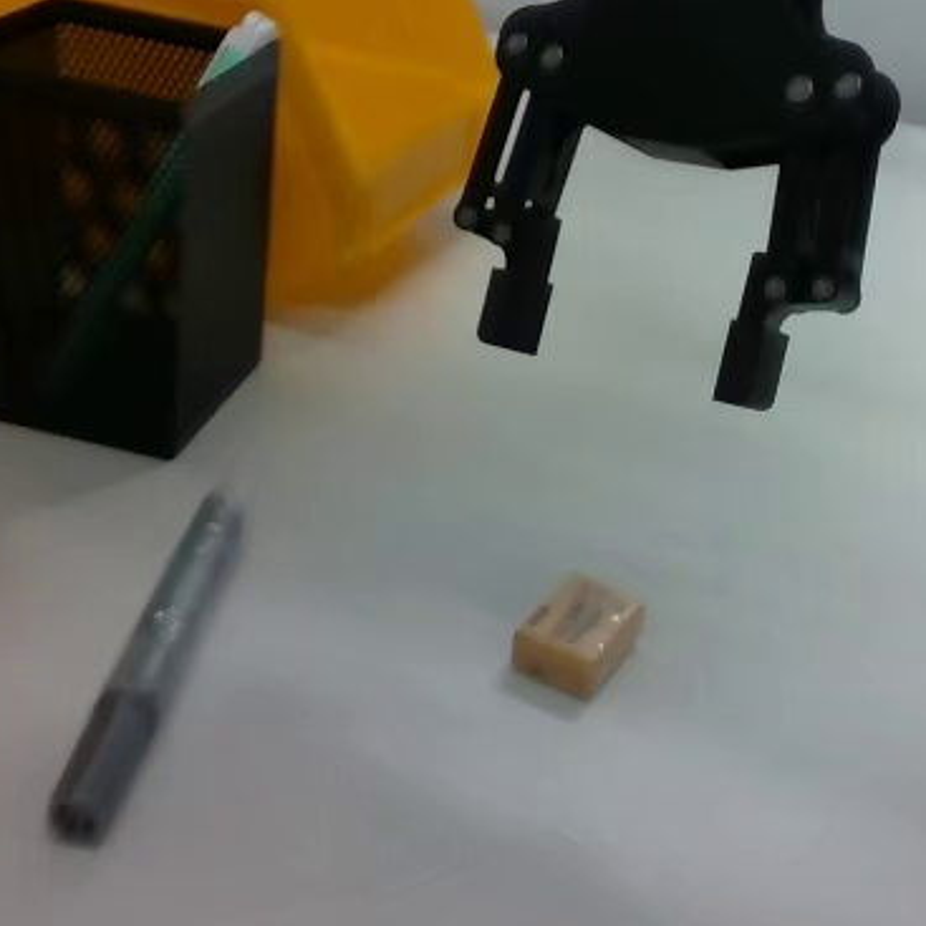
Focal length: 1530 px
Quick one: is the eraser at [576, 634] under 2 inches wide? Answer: yes
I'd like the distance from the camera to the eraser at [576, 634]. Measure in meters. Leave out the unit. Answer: 0.374
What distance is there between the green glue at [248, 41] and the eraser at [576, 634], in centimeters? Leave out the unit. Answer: 19.4
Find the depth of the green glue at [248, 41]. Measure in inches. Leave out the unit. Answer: 17.4
